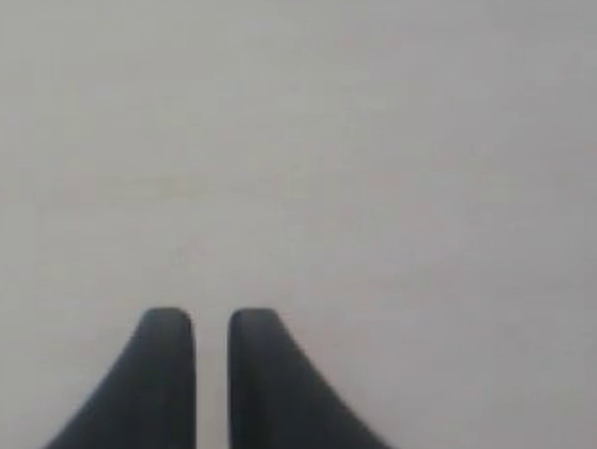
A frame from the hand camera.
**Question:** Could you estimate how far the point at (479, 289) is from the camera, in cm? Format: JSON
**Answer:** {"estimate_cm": 36}

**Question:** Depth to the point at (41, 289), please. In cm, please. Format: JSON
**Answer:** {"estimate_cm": 38}

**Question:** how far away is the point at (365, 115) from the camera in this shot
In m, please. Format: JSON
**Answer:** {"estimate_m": 0.45}

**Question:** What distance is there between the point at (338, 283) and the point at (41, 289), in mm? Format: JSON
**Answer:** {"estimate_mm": 122}

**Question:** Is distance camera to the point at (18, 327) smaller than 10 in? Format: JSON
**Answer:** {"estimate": false}

